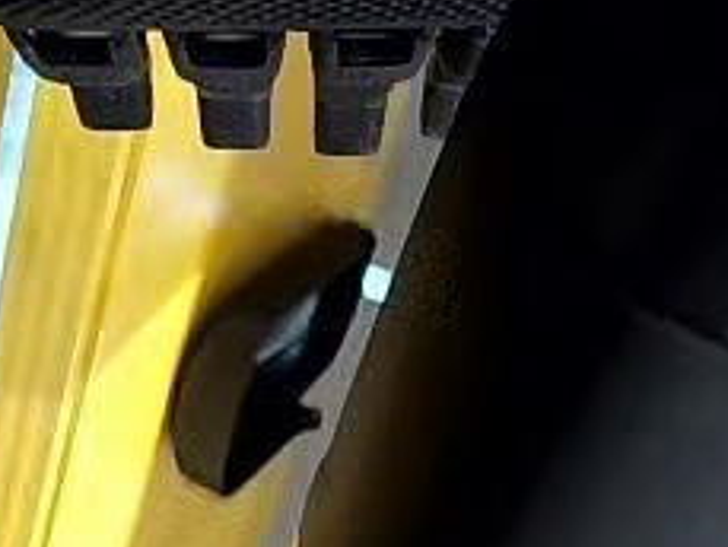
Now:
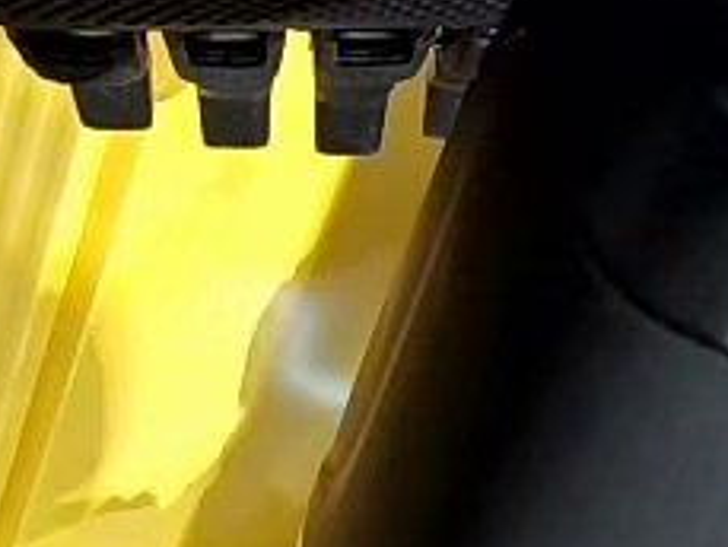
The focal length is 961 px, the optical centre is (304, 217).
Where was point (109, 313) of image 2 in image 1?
out of view
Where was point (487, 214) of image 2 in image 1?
on the gripper
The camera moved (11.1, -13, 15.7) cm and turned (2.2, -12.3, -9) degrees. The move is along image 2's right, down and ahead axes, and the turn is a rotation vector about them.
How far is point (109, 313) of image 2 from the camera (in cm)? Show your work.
Match in image 1: out of view, so can't triangulate
Depth ≈ 24.5 cm
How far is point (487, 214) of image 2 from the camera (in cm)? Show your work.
Match in image 1: it moves with the camera, so can't triangulate
Depth ≈ 6.4 cm
